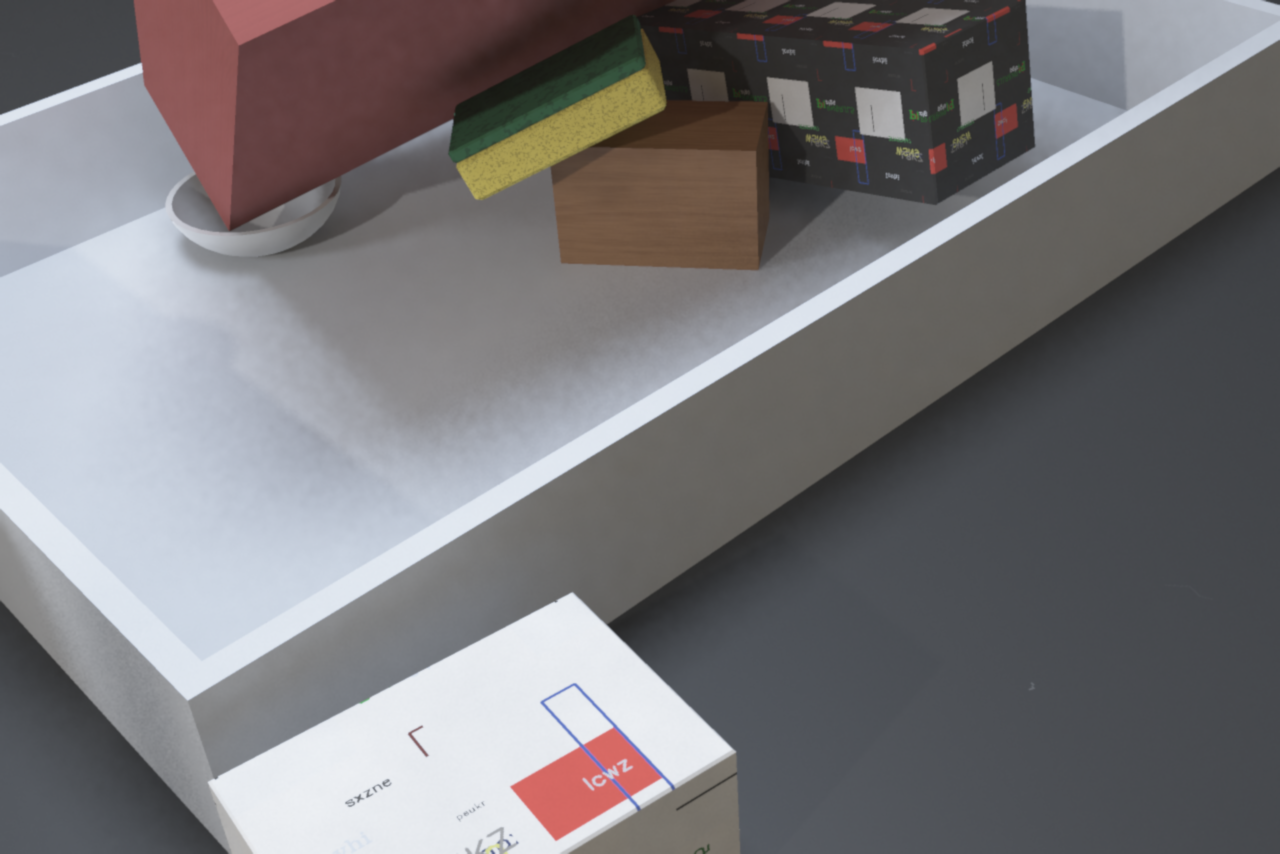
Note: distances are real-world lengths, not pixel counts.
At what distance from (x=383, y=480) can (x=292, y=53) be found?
17.0 cm

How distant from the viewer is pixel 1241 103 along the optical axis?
73.7 cm

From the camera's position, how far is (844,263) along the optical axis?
742mm

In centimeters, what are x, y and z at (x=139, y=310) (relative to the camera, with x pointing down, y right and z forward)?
(-5.4, -23.2, 74.9)

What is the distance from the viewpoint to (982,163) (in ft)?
2.356

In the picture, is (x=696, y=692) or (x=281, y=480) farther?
(x=281, y=480)

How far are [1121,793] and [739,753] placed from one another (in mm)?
118

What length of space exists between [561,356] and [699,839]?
11.53 inches

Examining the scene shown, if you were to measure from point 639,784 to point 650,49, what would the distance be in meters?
0.393

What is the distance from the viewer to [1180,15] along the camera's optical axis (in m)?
0.795

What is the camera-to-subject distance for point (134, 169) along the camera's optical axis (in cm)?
80.6

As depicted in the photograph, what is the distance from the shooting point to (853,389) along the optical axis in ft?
2.015

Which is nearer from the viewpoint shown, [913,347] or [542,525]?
[542,525]

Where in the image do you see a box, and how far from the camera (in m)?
[862,85], 0.703 m

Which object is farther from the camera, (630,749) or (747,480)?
(747,480)

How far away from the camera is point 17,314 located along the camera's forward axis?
2.470ft

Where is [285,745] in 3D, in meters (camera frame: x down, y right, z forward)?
(0.088, -0.098, 0.449)

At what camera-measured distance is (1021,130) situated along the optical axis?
73.3 centimetres
